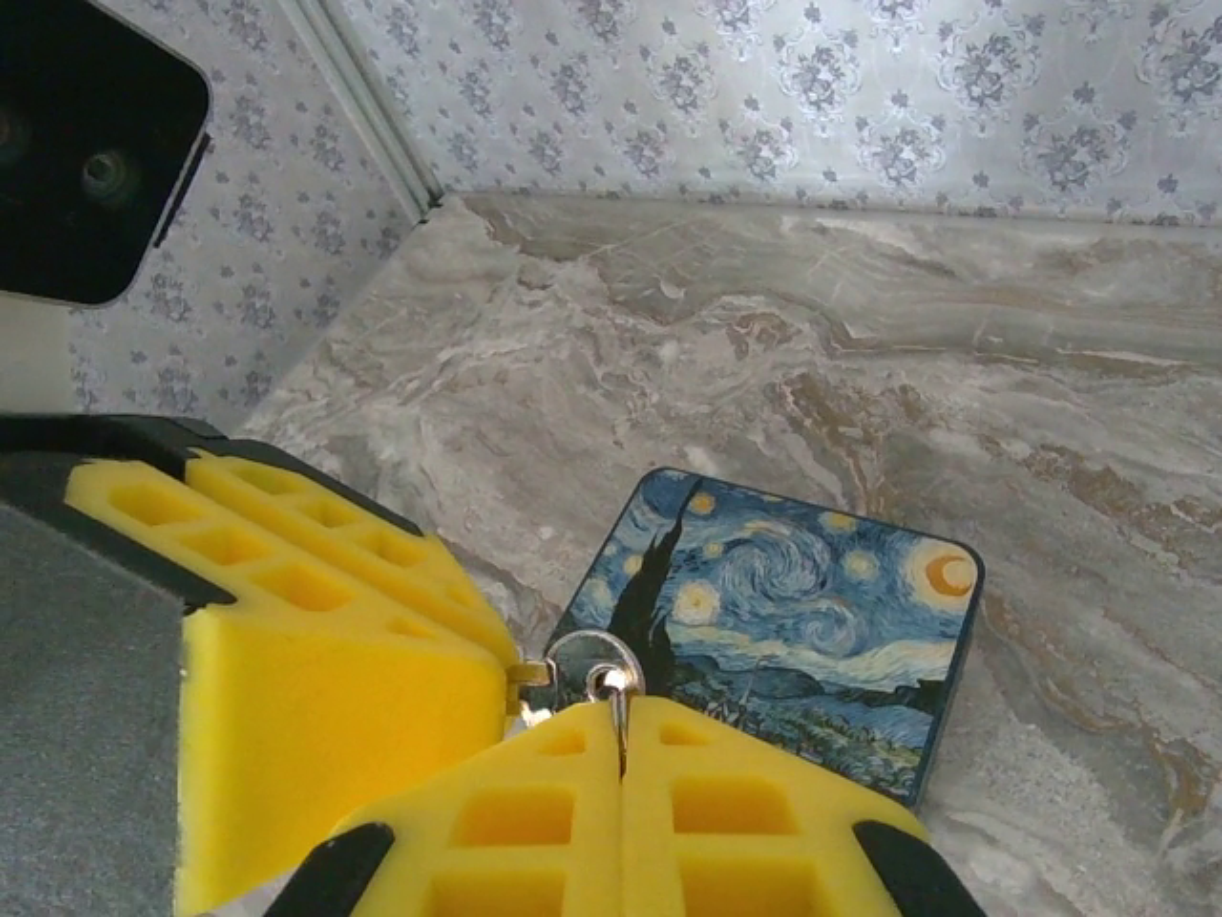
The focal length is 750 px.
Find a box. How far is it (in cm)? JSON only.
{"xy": [802, 612], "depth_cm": 33.2}
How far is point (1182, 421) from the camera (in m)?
0.409
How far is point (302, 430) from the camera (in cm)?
65.3
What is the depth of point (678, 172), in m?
0.689
